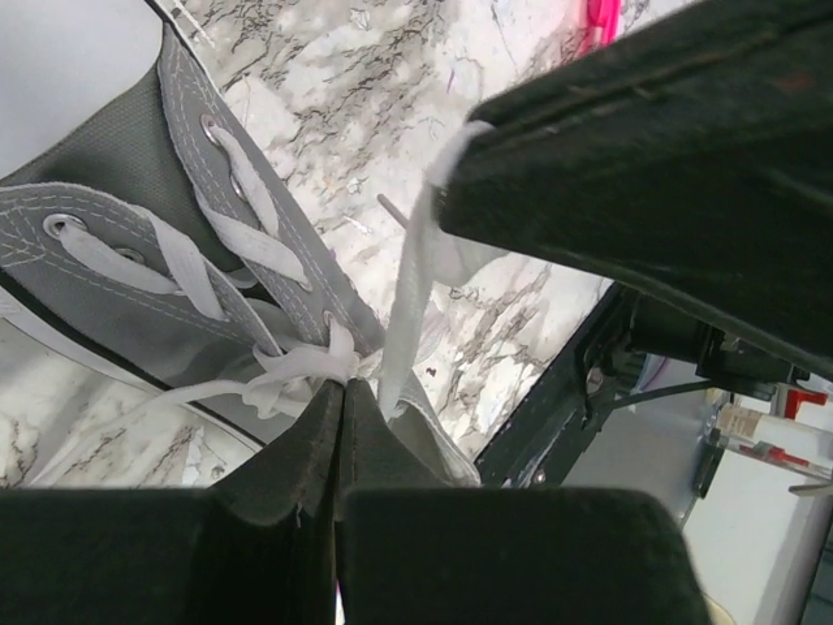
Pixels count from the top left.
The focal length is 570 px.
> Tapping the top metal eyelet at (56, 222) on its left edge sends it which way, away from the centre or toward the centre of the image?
toward the centre
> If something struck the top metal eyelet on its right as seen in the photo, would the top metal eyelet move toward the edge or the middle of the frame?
the edge
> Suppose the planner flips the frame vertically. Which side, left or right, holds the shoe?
left
